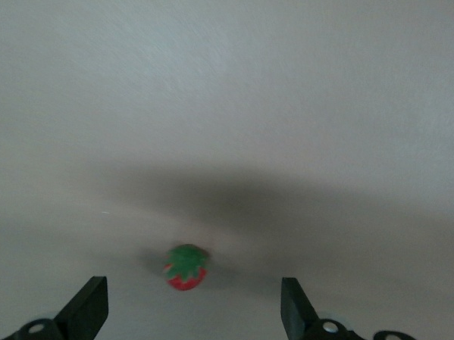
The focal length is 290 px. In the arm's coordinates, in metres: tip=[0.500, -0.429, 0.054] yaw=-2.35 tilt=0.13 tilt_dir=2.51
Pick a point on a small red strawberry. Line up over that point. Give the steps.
Small red strawberry: pixel (186, 266)
Where the gripper would land: (198, 238)
Gap right in the picture ≈ -0.009 m
Gap up in the picture ≈ -0.010 m
Picture right, in the arm's axes = (cos(yaw), sin(yaw)) = (cos(-2.35), sin(-2.35)) = (-0.703, -0.711)
Picture up, in the arm's axes = (-sin(yaw), cos(yaw)) = (0.711, -0.703)
Move = gap right × picture right + gap up × picture up = -0.009 × (-0.703, -0.711) + (-0.010) × (0.711, -0.703) = (-0.001, 0.013) m
Goal = tip + move = (0.500, -0.429) + (-0.001, 0.013) = (0.499, -0.416) m
Length of the move = √((-0.001)² + 0.013²) = 0.013 m
Lined up already (within 0.02 m)? 0.013 < 0.02, so yes
